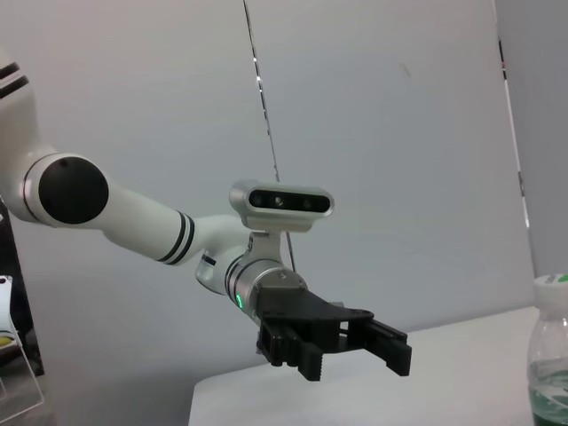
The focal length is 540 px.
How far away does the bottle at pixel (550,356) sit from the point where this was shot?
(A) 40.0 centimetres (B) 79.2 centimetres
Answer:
(A) 40.0 centimetres
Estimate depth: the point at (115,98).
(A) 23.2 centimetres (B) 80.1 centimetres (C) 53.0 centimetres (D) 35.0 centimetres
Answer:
(B) 80.1 centimetres
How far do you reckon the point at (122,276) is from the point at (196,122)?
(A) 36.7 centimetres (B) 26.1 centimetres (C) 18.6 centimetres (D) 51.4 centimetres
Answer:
(B) 26.1 centimetres
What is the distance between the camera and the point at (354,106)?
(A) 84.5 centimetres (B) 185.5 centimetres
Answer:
(A) 84.5 centimetres
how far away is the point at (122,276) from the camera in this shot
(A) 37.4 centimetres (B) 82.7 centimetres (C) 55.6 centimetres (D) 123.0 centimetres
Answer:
(B) 82.7 centimetres
